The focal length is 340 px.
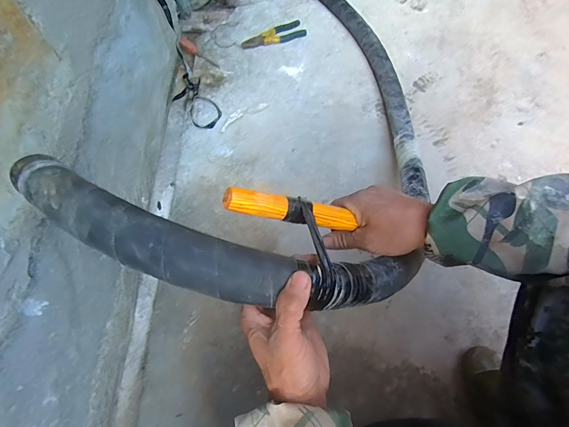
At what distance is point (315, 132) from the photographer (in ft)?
2.851

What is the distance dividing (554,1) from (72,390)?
1590mm

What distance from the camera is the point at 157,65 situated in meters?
0.825

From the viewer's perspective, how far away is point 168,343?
0.666 m

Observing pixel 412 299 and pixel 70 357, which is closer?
pixel 70 357

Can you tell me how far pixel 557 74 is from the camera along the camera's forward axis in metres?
0.944

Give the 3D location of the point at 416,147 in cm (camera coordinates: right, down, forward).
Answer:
(29.3, -14.7, 75.5)

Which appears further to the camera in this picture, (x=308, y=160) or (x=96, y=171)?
(x=308, y=160)

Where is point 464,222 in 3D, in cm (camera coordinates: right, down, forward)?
(16.1, 0.8, 30.4)

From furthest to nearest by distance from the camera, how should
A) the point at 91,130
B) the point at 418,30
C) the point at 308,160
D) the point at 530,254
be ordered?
1. the point at 418,30
2. the point at 308,160
3. the point at 91,130
4. the point at 530,254

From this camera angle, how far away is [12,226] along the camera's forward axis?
0.391 meters

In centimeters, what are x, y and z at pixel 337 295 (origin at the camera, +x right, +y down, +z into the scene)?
(4.9, 7.7, 31.7)

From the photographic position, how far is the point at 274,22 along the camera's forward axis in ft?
3.368

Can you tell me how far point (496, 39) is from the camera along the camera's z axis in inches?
40.00

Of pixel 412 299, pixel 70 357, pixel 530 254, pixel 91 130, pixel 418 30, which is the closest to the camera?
pixel 530 254

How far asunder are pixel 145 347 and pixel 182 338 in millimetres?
86

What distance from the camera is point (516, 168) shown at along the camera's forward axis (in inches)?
33.45

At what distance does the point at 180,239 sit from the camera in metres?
0.279

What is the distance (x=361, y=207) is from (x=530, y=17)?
112.6 centimetres

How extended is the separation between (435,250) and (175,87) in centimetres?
85.4

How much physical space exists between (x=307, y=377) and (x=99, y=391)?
48.3cm

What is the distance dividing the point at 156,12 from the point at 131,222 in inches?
28.86

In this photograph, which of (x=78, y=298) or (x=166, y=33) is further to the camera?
(x=166, y=33)
